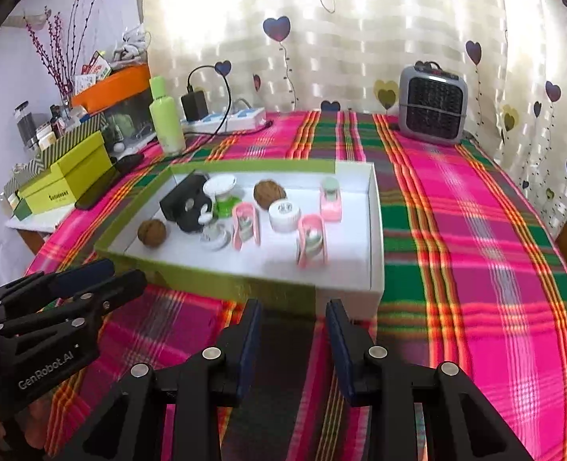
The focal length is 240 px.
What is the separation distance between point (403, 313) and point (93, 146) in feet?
1.979

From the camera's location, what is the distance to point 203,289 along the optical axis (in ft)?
0.532

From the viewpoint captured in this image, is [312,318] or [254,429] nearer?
[254,429]

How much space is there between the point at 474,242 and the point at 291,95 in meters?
0.505

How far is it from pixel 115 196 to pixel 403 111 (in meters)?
0.488

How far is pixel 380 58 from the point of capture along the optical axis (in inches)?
16.34

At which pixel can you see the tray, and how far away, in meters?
(273,257), 0.192 meters

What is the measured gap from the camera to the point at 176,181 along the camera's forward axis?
11.48 inches

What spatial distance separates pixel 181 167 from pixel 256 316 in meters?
0.239

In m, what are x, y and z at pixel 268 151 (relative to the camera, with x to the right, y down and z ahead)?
(-0.022, -0.114, 0.341)

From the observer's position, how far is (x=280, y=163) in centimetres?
24.5

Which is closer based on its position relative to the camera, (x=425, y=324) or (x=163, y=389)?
(x=163, y=389)

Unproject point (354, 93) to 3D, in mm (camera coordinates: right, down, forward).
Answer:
(163, -323, 490)

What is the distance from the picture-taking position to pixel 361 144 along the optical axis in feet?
1.124

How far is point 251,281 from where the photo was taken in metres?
0.139

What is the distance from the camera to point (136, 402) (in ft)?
0.155

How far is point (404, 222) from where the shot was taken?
20.5 centimetres

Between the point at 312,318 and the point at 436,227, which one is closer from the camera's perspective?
the point at 312,318
